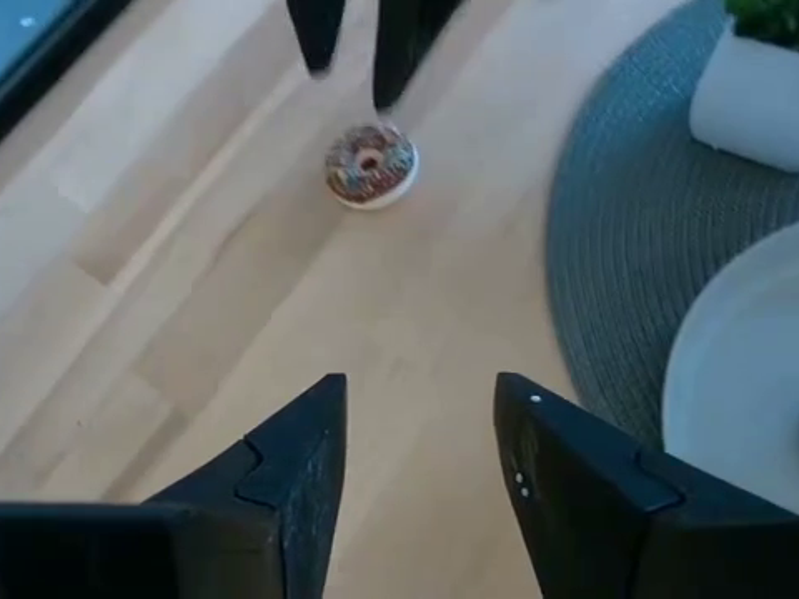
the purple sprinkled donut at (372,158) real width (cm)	4.8
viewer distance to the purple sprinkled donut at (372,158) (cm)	28.4
